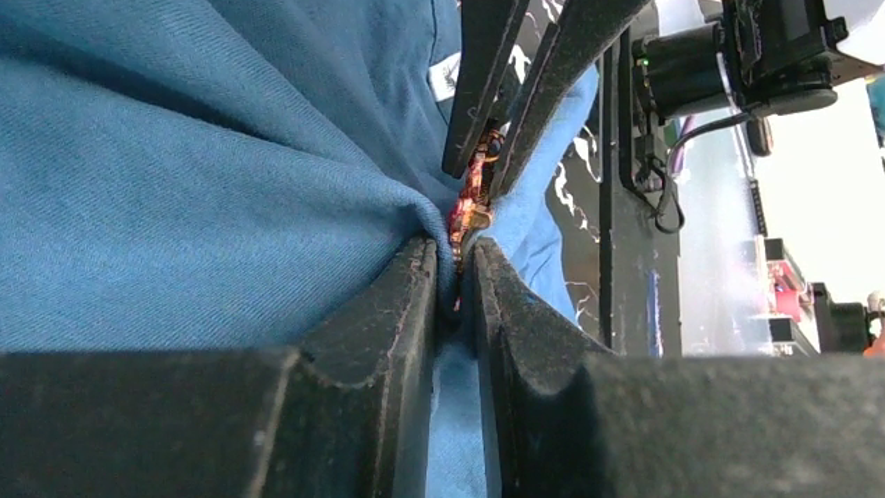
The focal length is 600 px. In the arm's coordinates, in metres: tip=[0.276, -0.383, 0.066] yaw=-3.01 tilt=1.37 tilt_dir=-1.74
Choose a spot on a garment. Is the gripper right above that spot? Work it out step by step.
Garment: pixel (172, 11)
Where the gripper would land: (329, 267)
Offset right in the image ≈ -0.067 m
Offset up in the image ≈ 0.040 m
Image right, in the arm's axes = (cos(yaw), sin(yaw)) = (cos(-3.01), sin(-3.01)) = (-0.991, -0.131)
Image up, in the arm's axes = (-sin(yaw), cos(yaw)) = (0.131, -0.991)
Move = offset right · image right + offset up · image up = -0.067 · (-0.991, -0.131) + 0.040 · (0.131, -0.991) = (0.072, -0.031) m
Goal = tip + move = (0.276, -0.383) + (0.072, -0.031) = (0.348, -0.414) m
Length of the move = √(0.072² + (-0.031)²) = 0.078 m
Lined up (within 0.02 m)? 0.078 ≥ 0.02, so no
